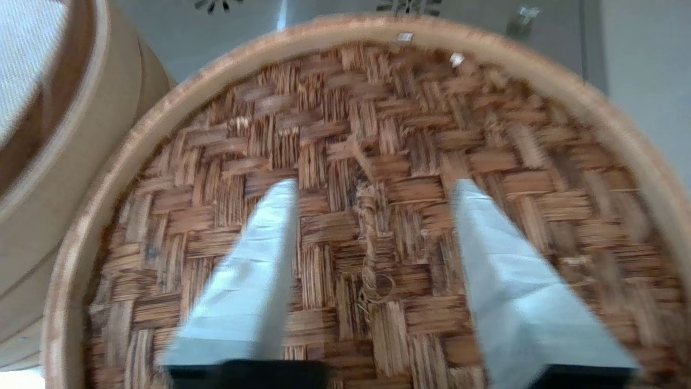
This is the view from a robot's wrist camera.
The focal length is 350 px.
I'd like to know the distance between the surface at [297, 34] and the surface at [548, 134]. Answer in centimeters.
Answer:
14.1 centimeters
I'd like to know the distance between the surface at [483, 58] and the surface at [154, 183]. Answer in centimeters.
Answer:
18.3 centimeters
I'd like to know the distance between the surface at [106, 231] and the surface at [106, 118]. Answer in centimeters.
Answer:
5.7 centimeters
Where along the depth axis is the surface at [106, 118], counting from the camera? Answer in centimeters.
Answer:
17.3 centimeters
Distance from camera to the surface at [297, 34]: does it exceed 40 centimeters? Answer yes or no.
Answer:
no
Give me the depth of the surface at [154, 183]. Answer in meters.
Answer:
0.174 meters
